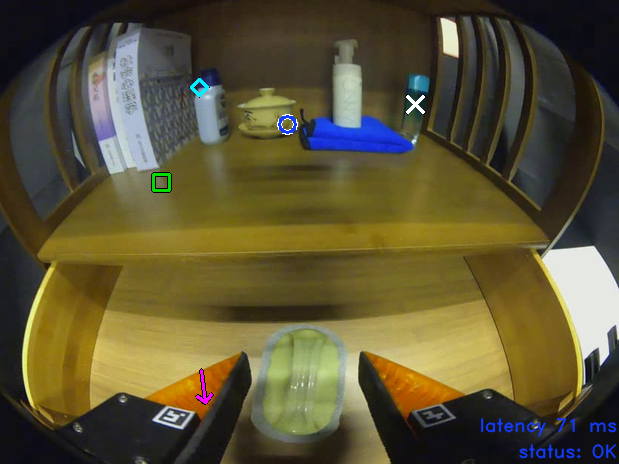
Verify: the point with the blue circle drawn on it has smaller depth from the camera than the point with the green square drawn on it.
No.
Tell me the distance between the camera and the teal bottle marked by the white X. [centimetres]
30.2cm.
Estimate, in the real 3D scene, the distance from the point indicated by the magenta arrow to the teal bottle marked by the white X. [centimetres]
43.9cm.
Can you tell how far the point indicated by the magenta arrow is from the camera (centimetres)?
7.6cm.
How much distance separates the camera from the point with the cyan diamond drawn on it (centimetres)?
24.0cm.
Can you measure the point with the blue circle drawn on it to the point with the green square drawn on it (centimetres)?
18.6cm.
